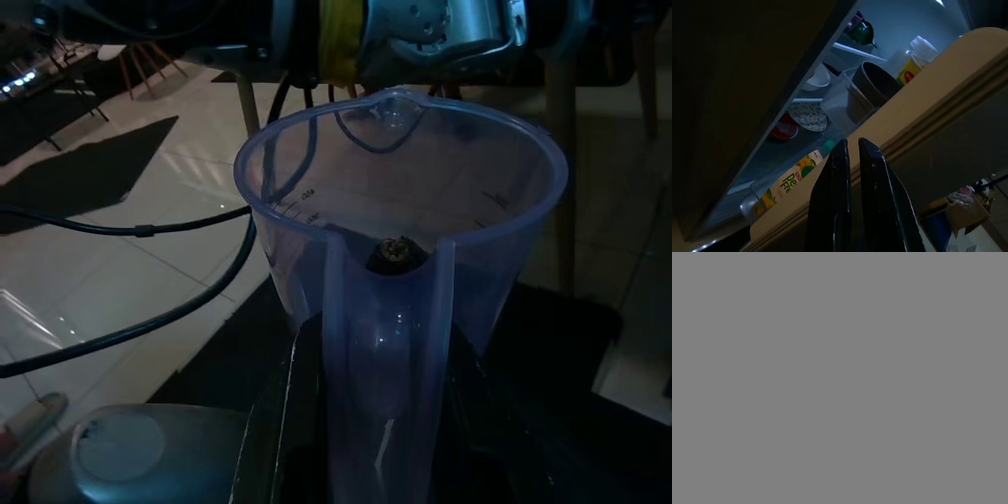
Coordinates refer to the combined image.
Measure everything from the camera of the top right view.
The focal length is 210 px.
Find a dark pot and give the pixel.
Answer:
[874,86]

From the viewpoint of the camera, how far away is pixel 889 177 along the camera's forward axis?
77mm

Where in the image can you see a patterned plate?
[807, 115]

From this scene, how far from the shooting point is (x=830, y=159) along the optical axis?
0.089 meters

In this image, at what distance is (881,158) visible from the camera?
3.38 inches

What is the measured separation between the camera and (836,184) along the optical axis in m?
0.075

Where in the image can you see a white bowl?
[816, 79]

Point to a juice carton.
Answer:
(790,180)

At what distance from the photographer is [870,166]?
3.18 inches

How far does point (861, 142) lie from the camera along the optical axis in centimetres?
10.1
